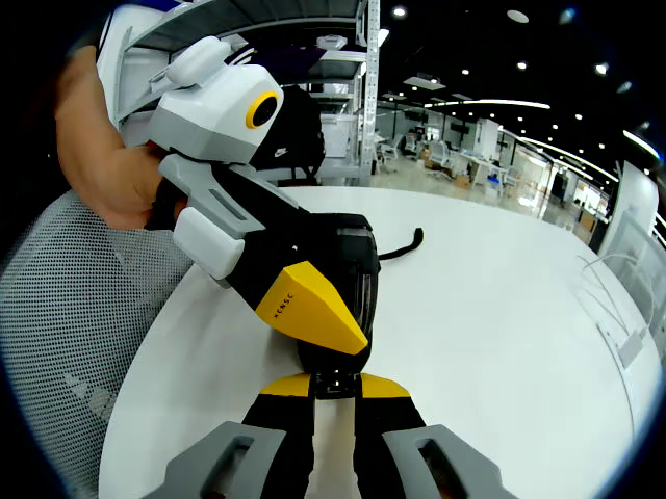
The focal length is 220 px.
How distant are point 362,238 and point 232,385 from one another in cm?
12.4

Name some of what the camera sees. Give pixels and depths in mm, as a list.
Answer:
- black case (354,243): 107 mm

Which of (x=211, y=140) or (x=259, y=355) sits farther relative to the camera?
(x=259, y=355)

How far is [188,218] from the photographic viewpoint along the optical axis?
78 mm

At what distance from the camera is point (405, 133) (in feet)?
14.747

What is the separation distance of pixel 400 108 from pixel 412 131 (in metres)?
0.673

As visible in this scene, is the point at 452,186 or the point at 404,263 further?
the point at 452,186

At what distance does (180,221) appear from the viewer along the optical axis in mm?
78

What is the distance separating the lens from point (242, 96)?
8.2cm

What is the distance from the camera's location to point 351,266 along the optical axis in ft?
0.347

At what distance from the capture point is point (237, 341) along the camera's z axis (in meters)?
0.149

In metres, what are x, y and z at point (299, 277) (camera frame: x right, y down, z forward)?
(-0.014, 0.004, 0.086)

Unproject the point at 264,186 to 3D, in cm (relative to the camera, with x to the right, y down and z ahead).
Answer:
(-5.3, -6.0, 15.3)

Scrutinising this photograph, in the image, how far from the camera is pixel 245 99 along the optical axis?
0.085 m

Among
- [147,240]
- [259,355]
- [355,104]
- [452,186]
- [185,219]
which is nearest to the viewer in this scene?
[185,219]

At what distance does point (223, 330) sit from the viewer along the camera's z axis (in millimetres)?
156

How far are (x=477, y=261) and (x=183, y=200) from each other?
1.025 ft

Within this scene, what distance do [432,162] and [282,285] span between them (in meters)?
4.759
